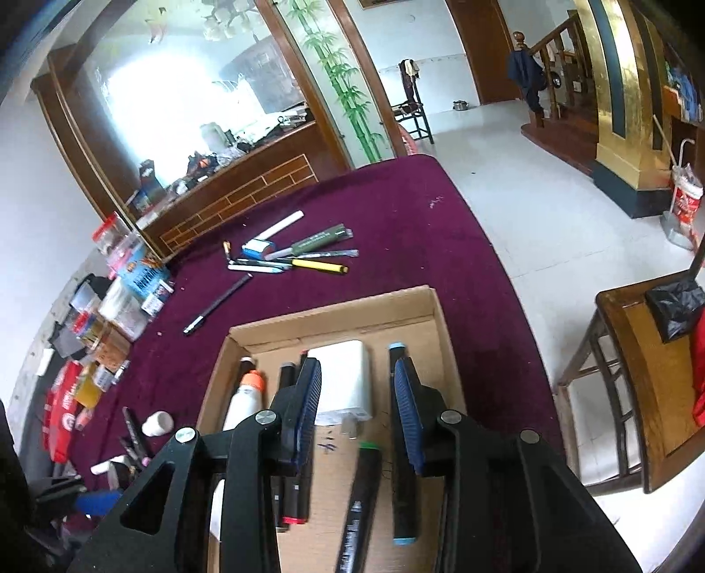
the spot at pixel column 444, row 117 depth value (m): 3.2
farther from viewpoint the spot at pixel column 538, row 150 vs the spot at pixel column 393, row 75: spot at pixel column 393, row 75
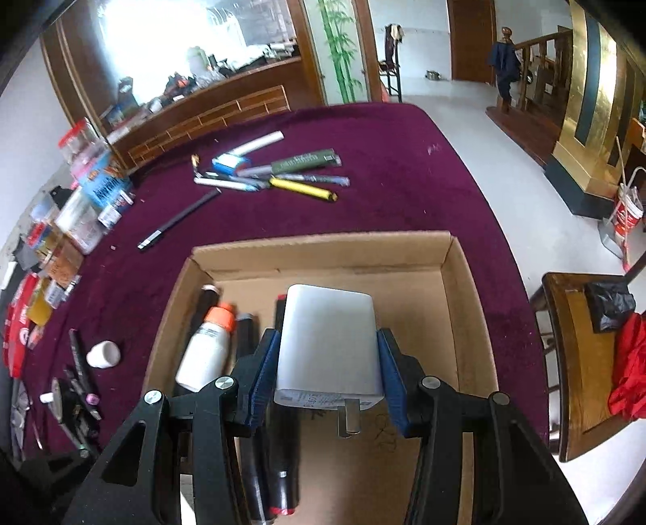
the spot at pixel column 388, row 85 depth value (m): 2.4
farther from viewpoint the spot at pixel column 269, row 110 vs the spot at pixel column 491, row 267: spot at pixel column 269, row 110
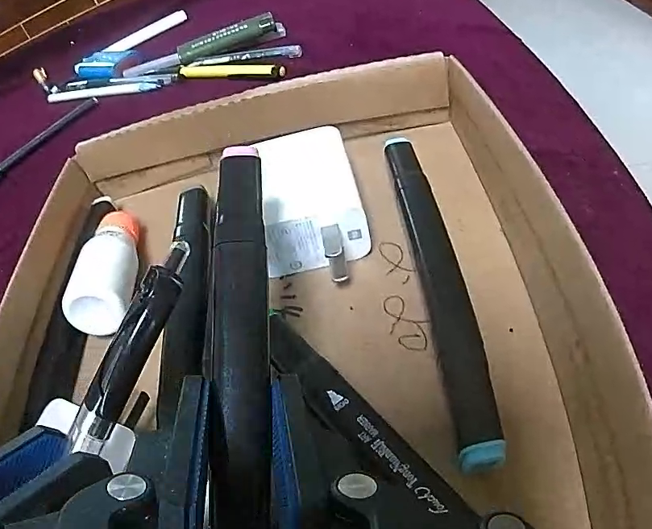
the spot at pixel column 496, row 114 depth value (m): 0.2
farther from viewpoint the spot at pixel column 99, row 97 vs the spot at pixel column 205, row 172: spot at pixel column 99, row 97
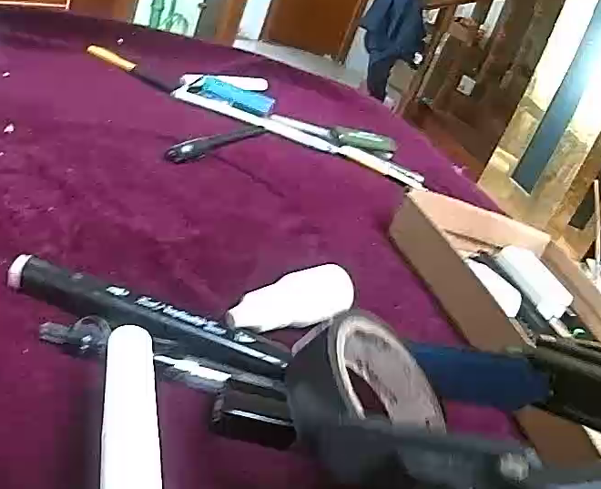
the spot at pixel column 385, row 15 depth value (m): 3.1
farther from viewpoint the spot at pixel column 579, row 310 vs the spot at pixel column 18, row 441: spot at pixel column 579, row 310
